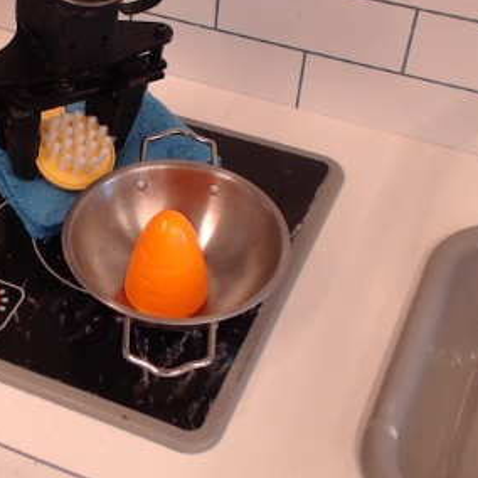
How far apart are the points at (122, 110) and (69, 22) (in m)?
0.073
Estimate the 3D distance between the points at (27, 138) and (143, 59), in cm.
6.8
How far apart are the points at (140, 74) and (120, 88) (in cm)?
1.1
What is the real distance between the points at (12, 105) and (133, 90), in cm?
6.2
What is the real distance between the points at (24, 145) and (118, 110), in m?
0.053
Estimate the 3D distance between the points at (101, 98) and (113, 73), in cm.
2.8
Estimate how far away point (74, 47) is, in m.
0.449
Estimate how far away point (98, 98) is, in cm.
51.7
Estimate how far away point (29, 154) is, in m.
0.486
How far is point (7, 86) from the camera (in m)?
0.463
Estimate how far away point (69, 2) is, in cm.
42.2
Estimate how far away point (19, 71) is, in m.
0.455
